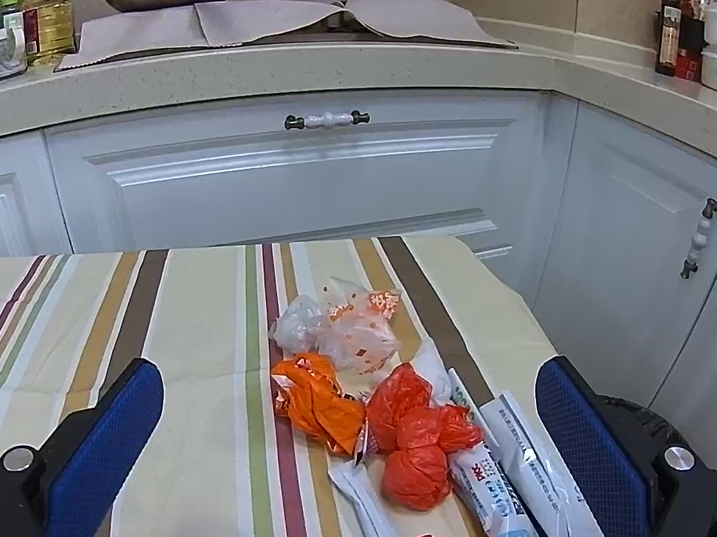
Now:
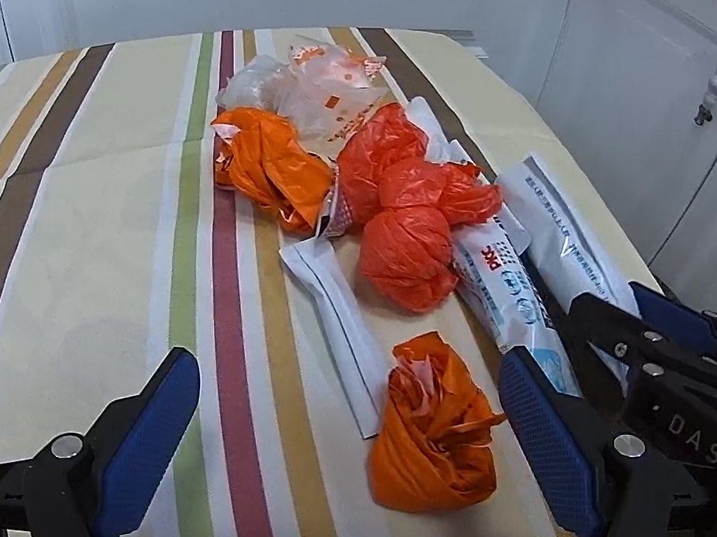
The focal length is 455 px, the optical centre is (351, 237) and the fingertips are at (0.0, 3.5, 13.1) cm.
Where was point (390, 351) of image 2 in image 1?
out of view
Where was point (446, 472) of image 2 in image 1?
out of view
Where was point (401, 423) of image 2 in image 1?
out of view
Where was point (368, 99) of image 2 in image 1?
[389, 348]
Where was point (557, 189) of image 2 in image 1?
[519, 419]
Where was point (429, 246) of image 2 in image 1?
[430, 475]
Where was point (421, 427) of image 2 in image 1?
out of view
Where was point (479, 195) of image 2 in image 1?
[466, 433]
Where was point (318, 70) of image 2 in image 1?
[350, 322]
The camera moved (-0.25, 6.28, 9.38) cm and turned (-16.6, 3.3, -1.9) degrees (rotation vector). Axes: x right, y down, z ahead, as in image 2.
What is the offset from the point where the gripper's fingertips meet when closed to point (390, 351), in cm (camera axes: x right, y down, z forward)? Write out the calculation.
Match in image 1: out of view, so can't triangulate
Estimated depth: about 18.4 cm
Right of the camera = (x - centre x) * depth / focal length = (390 - 351) * 18.4 / 455 = 1.6 cm
Down from the camera = (y - centre y) * depth / focal length = (351 - 237) * 18.4 / 455 = 4.6 cm
From the fingertips = (right, down, depth) - fingertips = (1.6, 4.6, 18.4) - (0.0, 3.5, 13.1) = (1.6, 1.1, 5.3) cm
If I closed now, would that point be between the fingertips? no
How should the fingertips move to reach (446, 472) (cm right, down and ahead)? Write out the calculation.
Match in image 1: out of view, so can't triangulate
Estimated depth: about 11.9 cm
Right of the camera: about 2.8 cm
Down from the camera: about 6.9 cm
From the fingertips = (right, down, depth) - fingertips = (2.8, 6.9, 11.9) - (0.0, 3.5, 13.1) = (2.8, 3.4, -1.2) cm
If I closed now, would that point be between the fingertips? no
